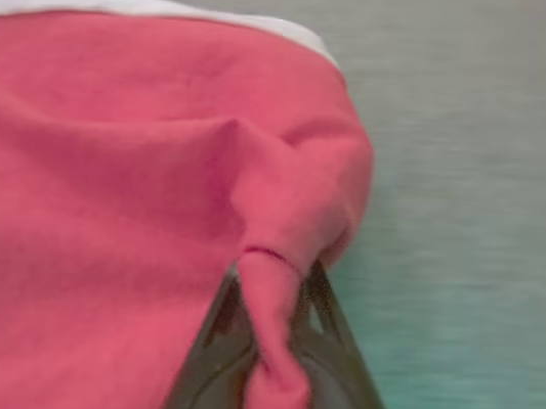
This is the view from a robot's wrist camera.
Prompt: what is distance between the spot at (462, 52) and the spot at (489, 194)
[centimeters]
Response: 6.7

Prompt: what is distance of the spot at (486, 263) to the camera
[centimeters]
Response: 13.8

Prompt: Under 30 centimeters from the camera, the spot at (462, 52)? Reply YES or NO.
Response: YES

